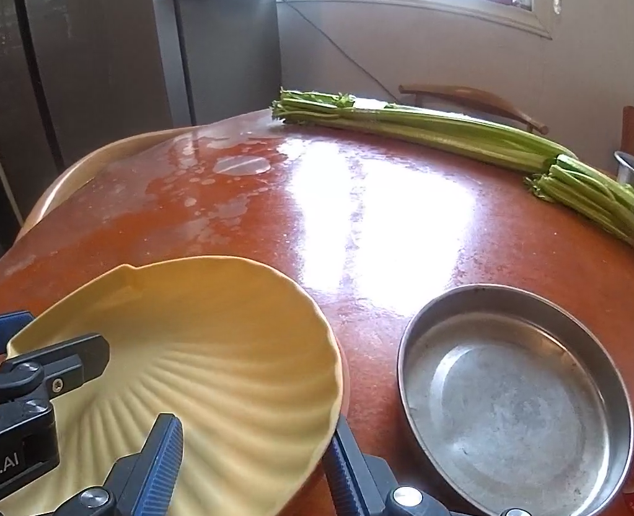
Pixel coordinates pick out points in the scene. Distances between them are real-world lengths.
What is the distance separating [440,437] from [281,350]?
8.3 cm

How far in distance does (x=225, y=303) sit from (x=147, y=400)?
53 millimetres

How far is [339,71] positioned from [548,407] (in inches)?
50.47

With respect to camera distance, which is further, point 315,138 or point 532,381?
point 315,138

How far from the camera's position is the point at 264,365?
0.137 m

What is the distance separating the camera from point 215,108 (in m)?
0.926

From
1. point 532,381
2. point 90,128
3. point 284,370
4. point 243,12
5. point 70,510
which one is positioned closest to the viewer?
point 70,510

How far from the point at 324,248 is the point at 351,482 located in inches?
7.83

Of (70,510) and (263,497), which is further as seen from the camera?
(263,497)

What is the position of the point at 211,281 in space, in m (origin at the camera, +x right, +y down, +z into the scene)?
(-0.047, 0.010, 0.167)

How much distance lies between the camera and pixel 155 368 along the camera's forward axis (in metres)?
0.145

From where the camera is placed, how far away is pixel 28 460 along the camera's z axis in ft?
0.209

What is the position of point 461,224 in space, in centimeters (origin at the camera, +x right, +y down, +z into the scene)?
(12.3, -3.2, 31.0)

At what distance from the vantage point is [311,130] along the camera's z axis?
0.501m

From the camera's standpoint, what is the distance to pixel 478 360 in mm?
188

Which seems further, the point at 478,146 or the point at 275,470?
the point at 478,146

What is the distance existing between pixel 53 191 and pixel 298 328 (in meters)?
0.509

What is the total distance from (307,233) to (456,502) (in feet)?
0.685

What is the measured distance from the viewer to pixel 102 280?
0.520 ft

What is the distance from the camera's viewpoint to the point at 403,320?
21.3 cm

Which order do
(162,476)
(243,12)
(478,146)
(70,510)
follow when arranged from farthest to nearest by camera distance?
(243,12), (478,146), (162,476), (70,510)

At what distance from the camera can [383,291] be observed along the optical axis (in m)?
0.234

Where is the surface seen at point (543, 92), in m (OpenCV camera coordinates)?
(0.765, -0.577, 1.030)
